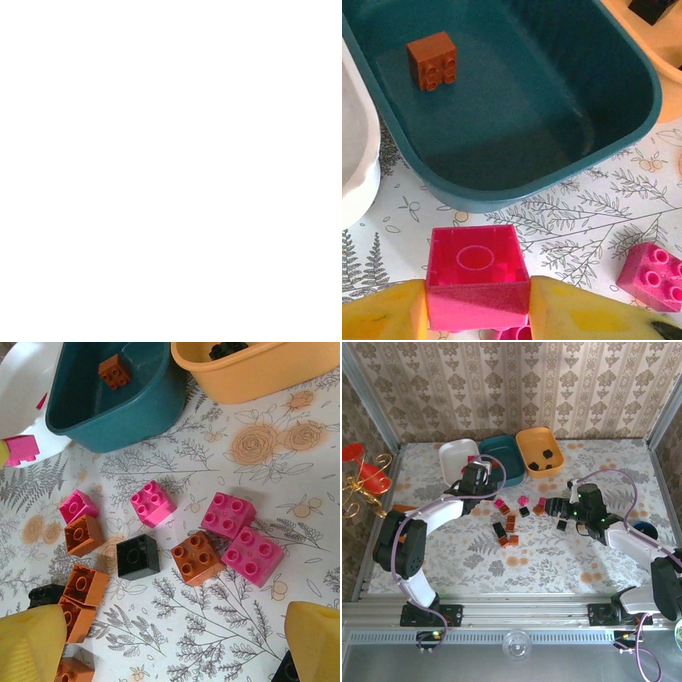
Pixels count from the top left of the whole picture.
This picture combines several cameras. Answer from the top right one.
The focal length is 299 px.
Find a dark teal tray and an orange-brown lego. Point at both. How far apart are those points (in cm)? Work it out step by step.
Dark teal tray: pixel (623, 99), depth ~ 19.8 cm
Orange-brown lego: pixel (433, 59), depth ~ 21.2 cm
Difference in the image plane ~ 13.3 cm
Depth difference = 21.2 - 19.8 = 1.4 cm
Straight-line distance = sqrt(difference in the image plane**2 + depth difference**2) = sqrt(13.3**2 + 1.4**2) = 13.4 cm
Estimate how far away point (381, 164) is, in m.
0.213
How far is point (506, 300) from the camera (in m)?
0.090
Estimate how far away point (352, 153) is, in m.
0.209
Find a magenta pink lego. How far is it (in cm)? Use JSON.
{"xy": [473, 267], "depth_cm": 9.4}
